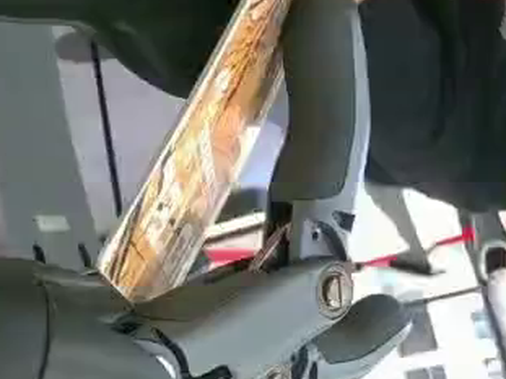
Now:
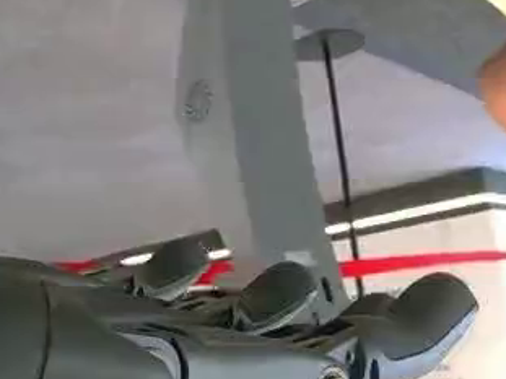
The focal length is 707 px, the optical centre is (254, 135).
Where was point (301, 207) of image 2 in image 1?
[58, 173]
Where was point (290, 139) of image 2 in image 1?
[46, 102]
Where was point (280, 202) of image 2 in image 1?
[34, 165]
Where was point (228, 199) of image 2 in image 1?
out of view
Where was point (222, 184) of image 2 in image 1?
out of view
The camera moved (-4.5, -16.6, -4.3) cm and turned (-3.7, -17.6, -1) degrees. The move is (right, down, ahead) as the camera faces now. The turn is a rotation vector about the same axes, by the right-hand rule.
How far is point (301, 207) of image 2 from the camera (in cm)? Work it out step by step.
Match in image 1: (58, 173)
Lens distortion: small
Corrected for the turn = (58, 173) rotated by (3.7, 17.6, 1) degrees = (280, 125)
Parallax in y = 125 - 207 = -82 px
Pixels from centre = 125 - 135 = -10 px
Depth = (focal length * move down - pixels from centre * move ahead) / parallax = (707 * (-16.6) - (-10) * (-4.3)) / (-82) = (-11736.2 - 43) / (-82) = -11779.2 / (-82) = 143.6 cm
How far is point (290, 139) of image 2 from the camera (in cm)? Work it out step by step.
Match in image 1: (46, 102)
Lens distortion: small
Corrected for the turn = (46, 102) rotated by (3.7, 17.6, 1) degrees = (269, 56)
Parallax in y = 56 - 139 = -83 px
Pixels from centre = 56 - 135 = -79 px
Depth = (focal length * move down - pixels from centre * move ahead) / parallax = (707 * (-16.6) - (-79) * (-4.3)) / (-83) = (-11736.2 - 339.7) / (-83) = -12075.9 / (-83) = 145.5 cm
